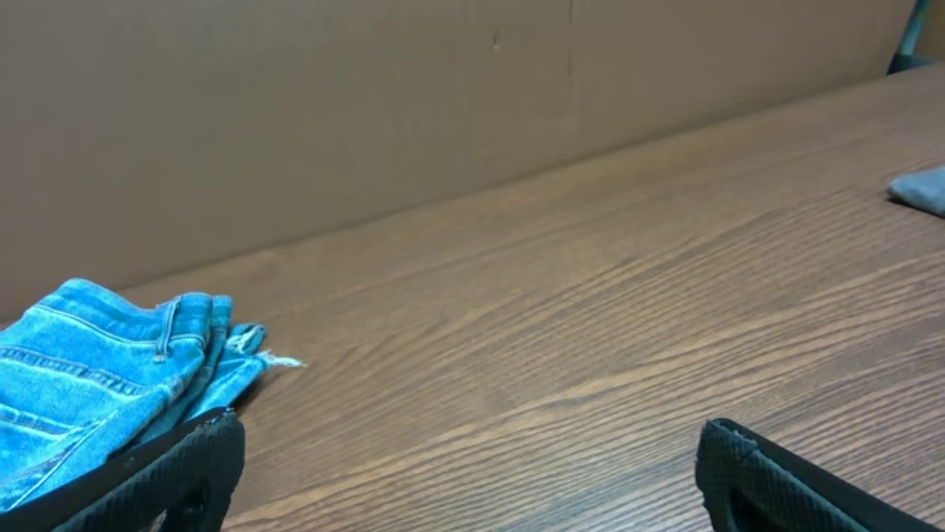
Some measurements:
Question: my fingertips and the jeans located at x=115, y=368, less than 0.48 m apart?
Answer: yep

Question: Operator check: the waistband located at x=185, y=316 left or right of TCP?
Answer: left

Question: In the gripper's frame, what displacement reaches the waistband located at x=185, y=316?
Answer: 0.213 m to the left, 0.116 m down and 0.228 m forward

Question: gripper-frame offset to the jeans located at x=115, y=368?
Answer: 0.261 m to the left, 0.147 m down and 0.207 m forward

